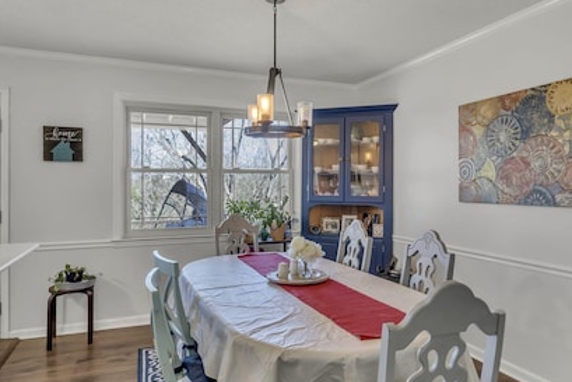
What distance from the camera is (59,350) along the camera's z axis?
3.56m

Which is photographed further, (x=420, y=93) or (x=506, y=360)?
(x=420, y=93)

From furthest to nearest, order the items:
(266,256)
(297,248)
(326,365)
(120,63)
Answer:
(120,63) > (266,256) > (297,248) > (326,365)

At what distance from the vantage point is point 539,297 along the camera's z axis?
2.73 meters

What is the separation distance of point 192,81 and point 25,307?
2531mm

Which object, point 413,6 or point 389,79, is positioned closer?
point 413,6

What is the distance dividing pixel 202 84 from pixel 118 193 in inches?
53.1

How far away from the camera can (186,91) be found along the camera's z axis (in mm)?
4301

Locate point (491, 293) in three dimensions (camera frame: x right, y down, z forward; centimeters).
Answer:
(152, 75, 310)

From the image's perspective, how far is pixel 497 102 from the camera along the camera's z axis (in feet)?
9.81

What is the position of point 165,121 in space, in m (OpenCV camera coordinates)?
(-1.19, -0.70, 4.32)

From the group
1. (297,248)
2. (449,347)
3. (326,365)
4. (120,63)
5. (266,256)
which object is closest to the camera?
(449,347)

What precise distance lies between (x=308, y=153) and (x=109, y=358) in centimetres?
259

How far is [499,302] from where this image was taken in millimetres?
3034

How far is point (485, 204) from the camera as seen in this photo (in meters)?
3.13

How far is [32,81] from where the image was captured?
383cm

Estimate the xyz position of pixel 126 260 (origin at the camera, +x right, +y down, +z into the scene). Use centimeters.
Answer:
(-150, 66, 412)

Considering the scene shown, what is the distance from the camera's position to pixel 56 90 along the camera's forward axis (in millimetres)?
3894

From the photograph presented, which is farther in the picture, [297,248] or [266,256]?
[266,256]

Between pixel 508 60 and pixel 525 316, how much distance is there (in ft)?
5.81

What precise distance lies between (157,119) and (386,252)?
264cm

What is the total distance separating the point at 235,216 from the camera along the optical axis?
378 centimetres

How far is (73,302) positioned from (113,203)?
0.94 metres
